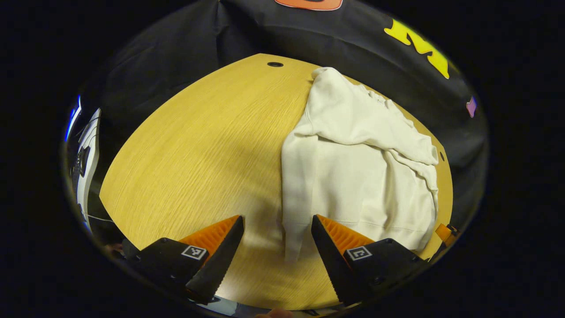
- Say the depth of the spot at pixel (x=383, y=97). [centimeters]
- 38.5 centimeters
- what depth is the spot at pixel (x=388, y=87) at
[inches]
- 13.9 inches
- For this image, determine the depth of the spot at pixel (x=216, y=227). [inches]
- 4.5 inches
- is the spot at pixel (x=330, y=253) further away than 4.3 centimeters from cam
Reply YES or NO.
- YES
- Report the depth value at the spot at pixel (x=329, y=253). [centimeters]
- 9.7 centimeters
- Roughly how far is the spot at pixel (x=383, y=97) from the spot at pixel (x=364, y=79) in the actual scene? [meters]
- 0.108 meters
